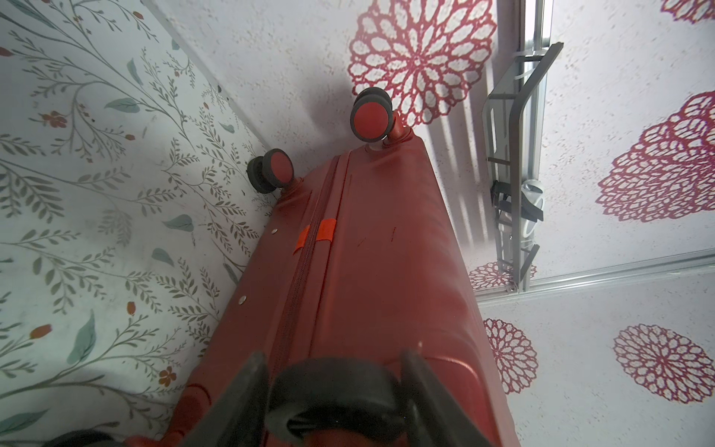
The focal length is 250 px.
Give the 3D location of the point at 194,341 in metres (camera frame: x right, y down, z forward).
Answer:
(-0.140, 0.108, 0.241)

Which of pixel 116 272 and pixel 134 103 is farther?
pixel 134 103

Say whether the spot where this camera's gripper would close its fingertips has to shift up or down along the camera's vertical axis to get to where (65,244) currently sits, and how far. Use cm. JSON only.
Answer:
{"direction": "up", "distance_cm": 3.5}

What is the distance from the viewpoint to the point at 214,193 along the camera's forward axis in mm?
312

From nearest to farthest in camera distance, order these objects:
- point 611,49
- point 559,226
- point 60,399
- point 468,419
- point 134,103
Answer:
point 468,419, point 60,399, point 134,103, point 611,49, point 559,226

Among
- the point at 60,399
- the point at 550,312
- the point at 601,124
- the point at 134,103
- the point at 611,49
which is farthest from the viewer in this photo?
the point at 550,312

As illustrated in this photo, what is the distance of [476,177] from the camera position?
0.516 meters

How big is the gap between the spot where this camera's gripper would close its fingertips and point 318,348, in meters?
0.068

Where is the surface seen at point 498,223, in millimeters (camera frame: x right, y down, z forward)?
(306, 4, 481)

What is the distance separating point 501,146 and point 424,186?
16.5 centimetres

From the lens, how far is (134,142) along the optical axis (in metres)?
0.242

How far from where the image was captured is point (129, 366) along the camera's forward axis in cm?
19.3

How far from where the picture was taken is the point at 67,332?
0.167m

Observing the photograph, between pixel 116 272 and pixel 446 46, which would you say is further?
pixel 446 46

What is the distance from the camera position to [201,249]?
27.4 centimetres

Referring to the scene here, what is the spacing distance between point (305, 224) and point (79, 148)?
199mm

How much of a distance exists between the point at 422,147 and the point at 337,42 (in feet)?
0.594

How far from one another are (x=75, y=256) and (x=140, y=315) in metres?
0.062

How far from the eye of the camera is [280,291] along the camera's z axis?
0.785 ft

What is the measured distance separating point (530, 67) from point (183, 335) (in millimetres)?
482

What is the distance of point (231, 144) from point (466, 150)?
1.347ft

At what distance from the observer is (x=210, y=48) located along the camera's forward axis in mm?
354

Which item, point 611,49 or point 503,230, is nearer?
point 611,49

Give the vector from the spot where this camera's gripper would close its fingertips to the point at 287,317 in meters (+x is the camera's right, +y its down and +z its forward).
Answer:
(-0.041, 0.020, 0.100)

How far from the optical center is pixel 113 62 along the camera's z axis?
243mm

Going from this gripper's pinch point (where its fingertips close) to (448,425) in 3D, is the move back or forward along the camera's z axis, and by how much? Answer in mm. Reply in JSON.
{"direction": "back", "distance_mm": 32}

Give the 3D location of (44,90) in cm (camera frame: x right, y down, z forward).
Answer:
(-22.7, -9.5, 19.1)
